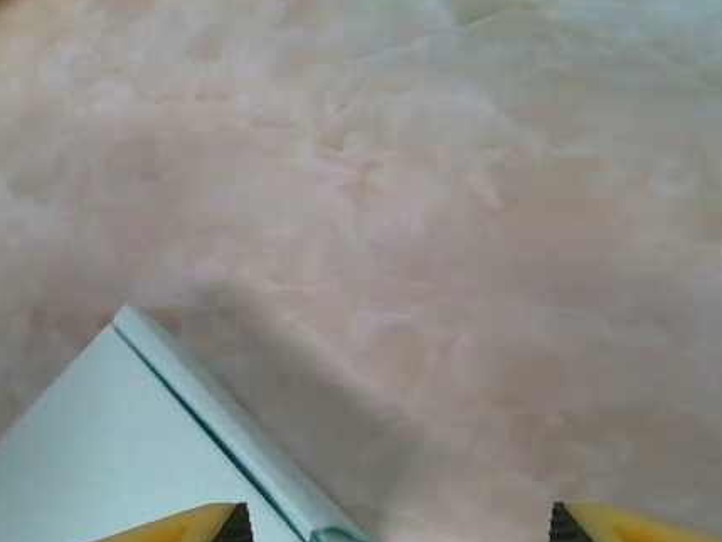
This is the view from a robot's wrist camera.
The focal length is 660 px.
Taking depth into account, the spot at pixel [702, 308] and the spot at pixel [596, 105] are 3.4 in apart.
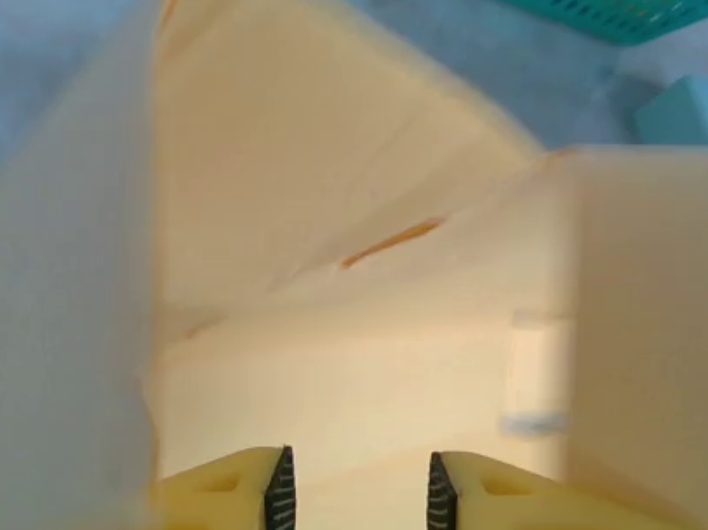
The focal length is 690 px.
Taking depth into account, the spot at pixel [232, 504] and the spot at pixel [239, 364] are 5.1 in apart.
